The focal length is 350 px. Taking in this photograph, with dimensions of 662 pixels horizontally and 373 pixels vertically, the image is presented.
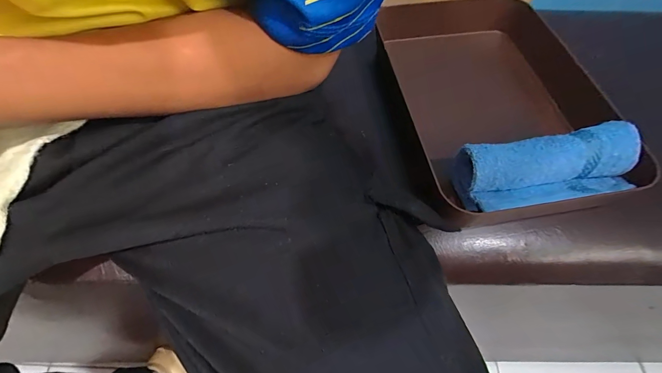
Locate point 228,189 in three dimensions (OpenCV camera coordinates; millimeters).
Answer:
(-66, 2, 227)

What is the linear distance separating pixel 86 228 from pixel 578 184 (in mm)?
389

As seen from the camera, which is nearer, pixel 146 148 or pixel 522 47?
pixel 146 148

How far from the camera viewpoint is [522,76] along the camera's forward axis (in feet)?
1.382

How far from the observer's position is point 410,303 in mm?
223

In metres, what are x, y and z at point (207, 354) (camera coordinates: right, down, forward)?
(-0.078, 0.105, 0.222)

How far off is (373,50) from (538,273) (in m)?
0.292

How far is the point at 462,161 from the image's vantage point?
0.304m

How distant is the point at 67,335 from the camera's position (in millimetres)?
498

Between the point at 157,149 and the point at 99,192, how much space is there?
4.6 centimetres

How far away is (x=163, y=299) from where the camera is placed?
0.779 feet

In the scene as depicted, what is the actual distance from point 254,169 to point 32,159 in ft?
0.471

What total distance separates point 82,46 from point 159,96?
4.7cm

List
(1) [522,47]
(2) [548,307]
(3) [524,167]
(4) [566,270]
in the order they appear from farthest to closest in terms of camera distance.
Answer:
(1) [522,47], (2) [548,307], (4) [566,270], (3) [524,167]

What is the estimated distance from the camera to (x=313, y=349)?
19.9cm

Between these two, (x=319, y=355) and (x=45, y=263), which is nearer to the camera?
(x=319, y=355)

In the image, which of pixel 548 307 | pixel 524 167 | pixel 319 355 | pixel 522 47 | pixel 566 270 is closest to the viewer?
pixel 319 355

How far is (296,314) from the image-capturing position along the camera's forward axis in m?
0.203

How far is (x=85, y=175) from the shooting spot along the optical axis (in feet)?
0.768

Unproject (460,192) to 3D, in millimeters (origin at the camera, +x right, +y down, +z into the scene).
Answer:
(117, 6, 319)

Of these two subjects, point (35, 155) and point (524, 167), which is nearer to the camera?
point (35, 155)

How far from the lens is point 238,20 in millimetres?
223

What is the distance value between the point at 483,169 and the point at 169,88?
233 millimetres
